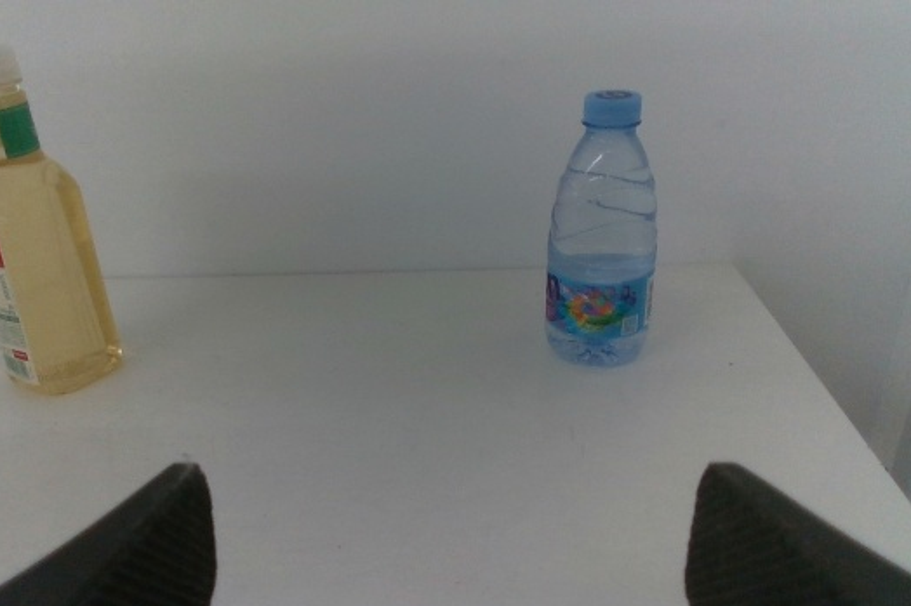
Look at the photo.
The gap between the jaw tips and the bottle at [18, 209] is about 40.8 centimeters.
